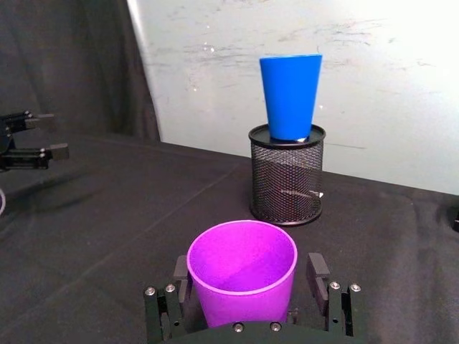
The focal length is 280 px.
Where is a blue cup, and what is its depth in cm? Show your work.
Location: (290, 77)
Endpoints: (265, 98), (314, 97)
Size in the image = √((314 - 265)² + (98 - 97)²) = 49 px
Real size ≈ 4.9 cm
Depth = focal length × real size / size in the image = 280 × 4.9 / 49 = 28.0 cm
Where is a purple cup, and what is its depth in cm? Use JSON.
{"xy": [241, 261], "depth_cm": 20.0}
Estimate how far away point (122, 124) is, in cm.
95.6
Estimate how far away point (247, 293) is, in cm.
13.9
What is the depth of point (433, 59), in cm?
52.4
